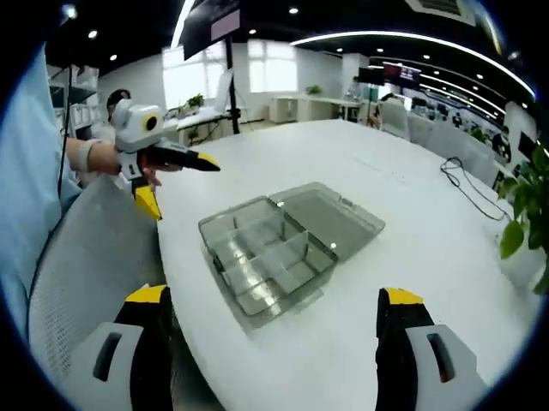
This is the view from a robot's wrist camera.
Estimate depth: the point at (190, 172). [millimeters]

500

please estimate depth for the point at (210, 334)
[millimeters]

159

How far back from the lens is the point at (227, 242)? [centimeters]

22.6

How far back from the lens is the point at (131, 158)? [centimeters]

18.1

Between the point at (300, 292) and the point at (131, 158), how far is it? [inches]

10.5

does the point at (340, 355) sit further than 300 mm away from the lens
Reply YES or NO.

NO

